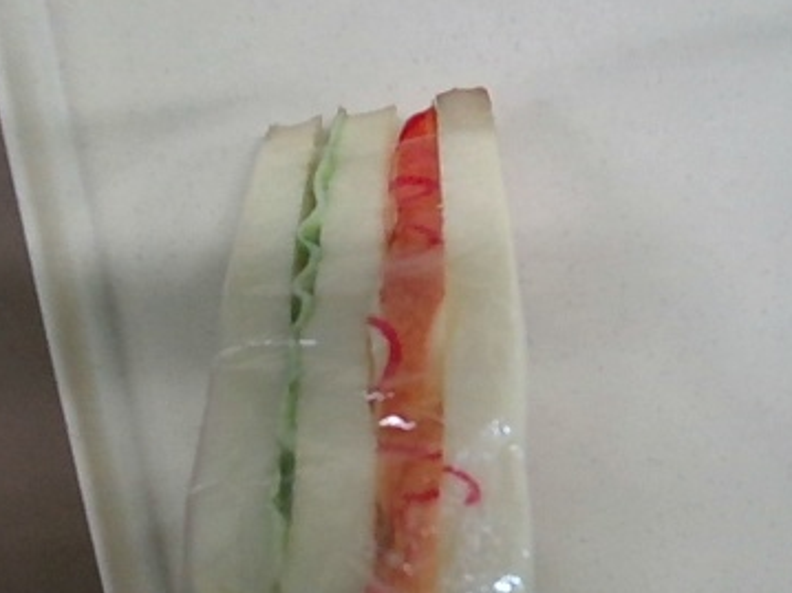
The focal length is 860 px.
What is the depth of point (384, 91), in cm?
19.1
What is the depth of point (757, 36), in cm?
18.9
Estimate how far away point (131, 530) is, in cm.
21.3
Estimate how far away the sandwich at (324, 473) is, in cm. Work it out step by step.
Real size ≈ 4.6 cm
Edges: (195, 473), (526, 473)
Size in the image = 526 - 195 = 331 px
Depth = focal length * real size / size in the image = 860 * 4.6 / 331 = 12.0 cm
